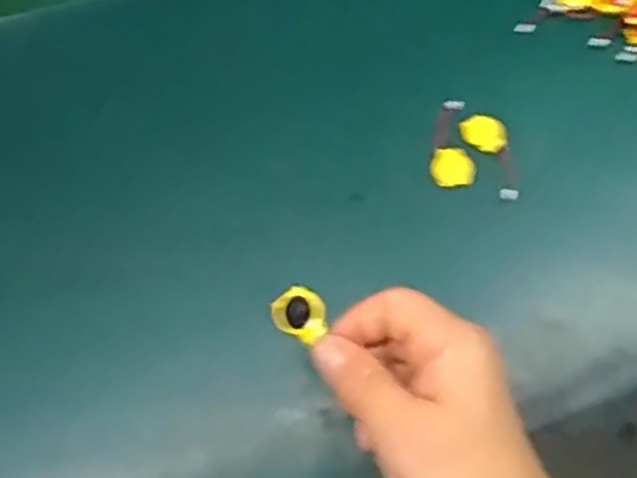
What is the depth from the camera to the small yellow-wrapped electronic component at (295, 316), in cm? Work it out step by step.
Edge pixels: (305, 287), (305, 346)
Physical size parallel to the image plane ≈ 2.7 cm
Size in pixels = 346 - 287 = 59 px
Focal length ≈ 780 px
Distance = focal length * physical size / size in pixels = 780 * 2.7 / 59 = 35.7 cm
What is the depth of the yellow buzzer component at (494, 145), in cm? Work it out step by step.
Edge pixels: (464, 117), (518, 196)
Physical size parallel to the image plane ≈ 5.9 cm
Size in pixels = sqrt((518 - 464)^2 + (196 - 117)^2) = 96 px
Distance = focal length * physical size / size in pixels = 780 * 5.9 / 96 = 47.9 cm
